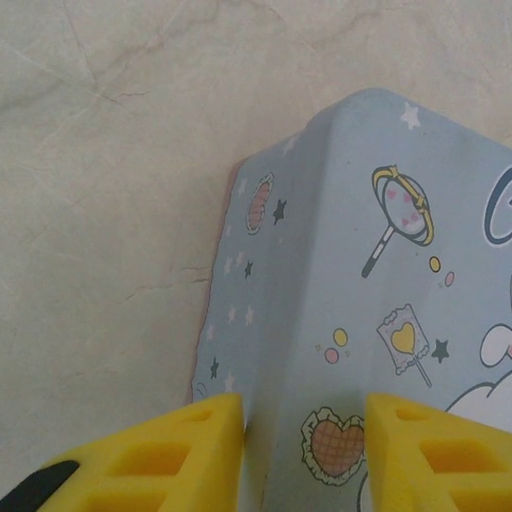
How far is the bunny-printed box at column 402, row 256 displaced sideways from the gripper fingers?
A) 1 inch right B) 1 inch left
A
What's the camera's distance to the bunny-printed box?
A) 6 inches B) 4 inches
B
